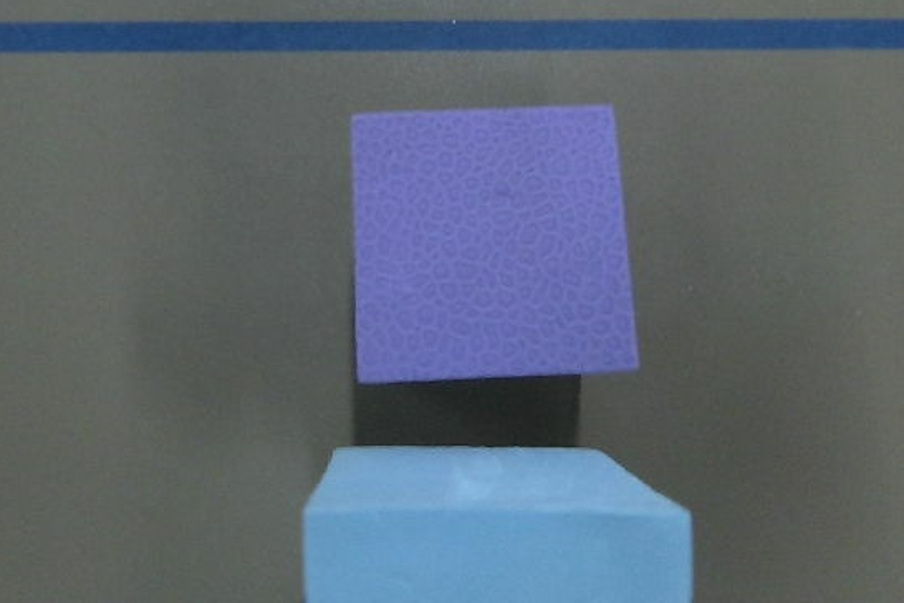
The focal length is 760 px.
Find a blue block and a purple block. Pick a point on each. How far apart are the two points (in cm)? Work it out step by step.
Blue block: pixel (495, 529), depth ≈ 12.8 cm
Purple block: pixel (492, 241), depth ≈ 16.9 cm
Offset in the image plane ≈ 4.6 cm
Depth offset = 16.9 - 12.8 = 4.1 cm
Total distance = √(offset in the image plane² + depth offset²) = √(4.6² + 4.1²) = 6.2 cm
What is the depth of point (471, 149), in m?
0.173
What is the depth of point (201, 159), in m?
0.233
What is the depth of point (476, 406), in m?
0.221
